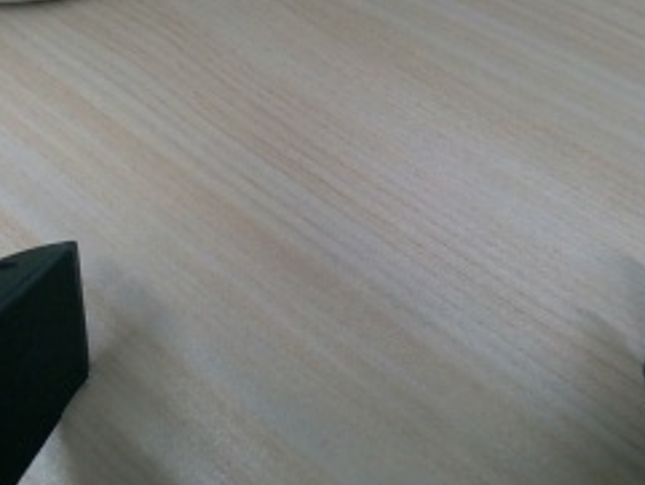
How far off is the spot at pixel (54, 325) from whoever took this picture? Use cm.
Close to 7 centimetres.
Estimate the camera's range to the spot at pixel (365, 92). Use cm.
Around 12 centimetres.
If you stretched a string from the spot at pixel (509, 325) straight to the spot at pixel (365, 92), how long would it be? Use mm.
The distance is about 55 millimetres.
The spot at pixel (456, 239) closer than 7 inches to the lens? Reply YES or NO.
YES
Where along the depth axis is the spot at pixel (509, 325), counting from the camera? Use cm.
10 centimetres.
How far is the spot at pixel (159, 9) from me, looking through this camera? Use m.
Looks like 0.13 metres.
